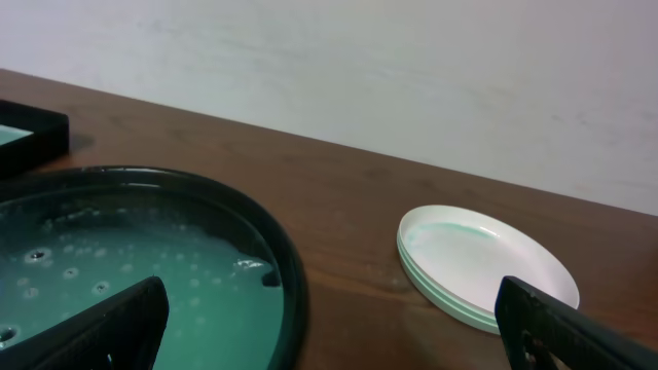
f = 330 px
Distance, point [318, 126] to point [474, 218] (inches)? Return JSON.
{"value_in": 12.6}
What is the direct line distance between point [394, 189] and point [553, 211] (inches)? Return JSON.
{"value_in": 10.2}
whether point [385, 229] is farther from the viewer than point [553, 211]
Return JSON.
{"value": false}
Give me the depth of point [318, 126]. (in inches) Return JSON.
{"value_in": 24.6}
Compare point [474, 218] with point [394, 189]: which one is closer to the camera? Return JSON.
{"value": "point [474, 218]"}
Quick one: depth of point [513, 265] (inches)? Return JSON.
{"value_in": 15.2}
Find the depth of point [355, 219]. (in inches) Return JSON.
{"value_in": 17.0}
